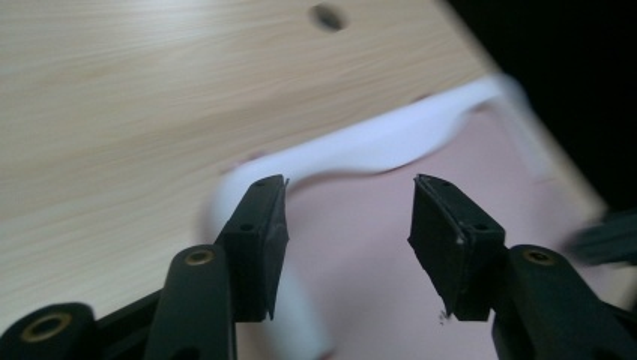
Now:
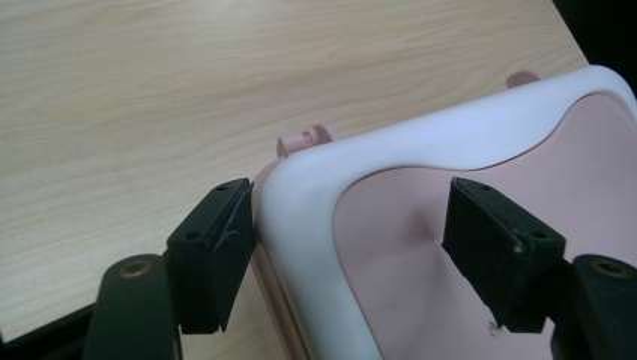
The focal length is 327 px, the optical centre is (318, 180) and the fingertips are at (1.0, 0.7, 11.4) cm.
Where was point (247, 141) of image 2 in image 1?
[202, 177]
